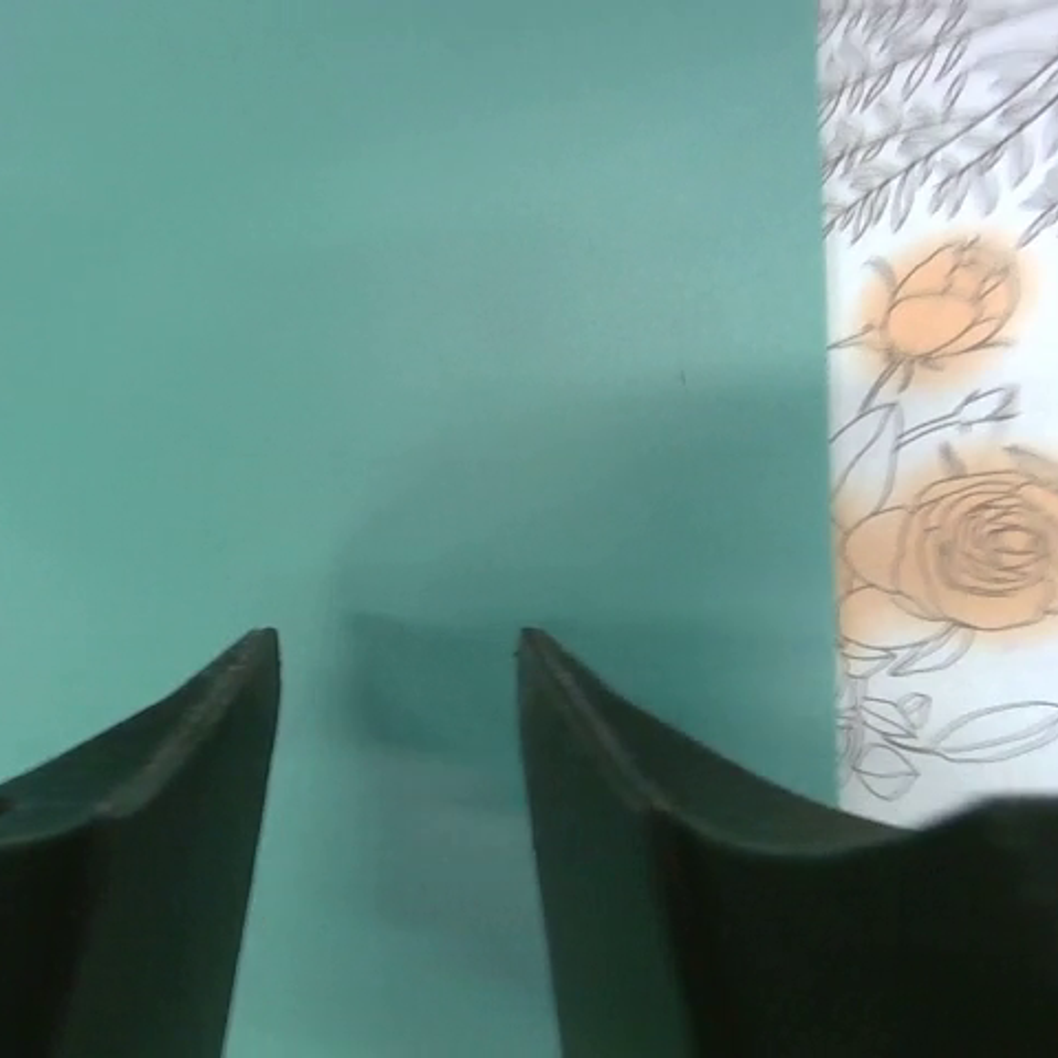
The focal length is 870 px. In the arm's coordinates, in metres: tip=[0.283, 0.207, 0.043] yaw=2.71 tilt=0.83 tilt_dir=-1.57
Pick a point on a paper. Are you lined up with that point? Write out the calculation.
Paper: pixel (964, 111)
Spot straight below the gripper: (459, 614)
Offset right in the picture ≈ 0.081 m
Offset up in the picture ≈ 0.087 m
Picture right, in the arm's axes = (cos(yaw), sin(yaw)) = (cos(2.71), sin(2.71)) = (-0.908, 0.418)
Picture up, in the arm's axes = (-sin(yaw), cos(yaw)) = (-0.418, -0.908)
Move = offset right × picture right + offset up × picture up = 0.081 × (-0.908, 0.418) + 0.087 × (-0.418, -0.908) = (-0.110, -0.045) m
Goal = tip + move = (0.283, 0.207) + (-0.110, -0.045) = (0.173, 0.162) m
Length of the move = √((-0.110)² + (-0.045)²) = 0.119 m
Lined up (within 0.02 m)? 0.119 ≥ 0.02, so no
